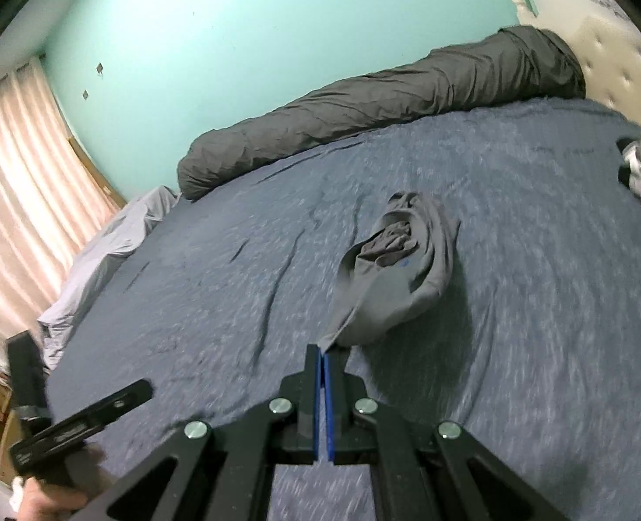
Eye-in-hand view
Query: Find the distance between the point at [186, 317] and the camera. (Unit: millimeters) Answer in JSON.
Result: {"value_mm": 453}
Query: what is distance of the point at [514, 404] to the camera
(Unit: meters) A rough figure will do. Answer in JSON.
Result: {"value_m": 0.15}
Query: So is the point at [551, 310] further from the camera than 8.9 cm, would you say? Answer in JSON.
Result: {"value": true}
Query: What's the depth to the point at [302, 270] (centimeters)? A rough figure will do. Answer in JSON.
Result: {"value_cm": 41}
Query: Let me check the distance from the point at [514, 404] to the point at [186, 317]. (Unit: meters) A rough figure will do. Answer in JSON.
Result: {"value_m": 0.51}
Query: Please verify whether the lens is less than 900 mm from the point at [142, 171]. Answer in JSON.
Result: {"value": false}
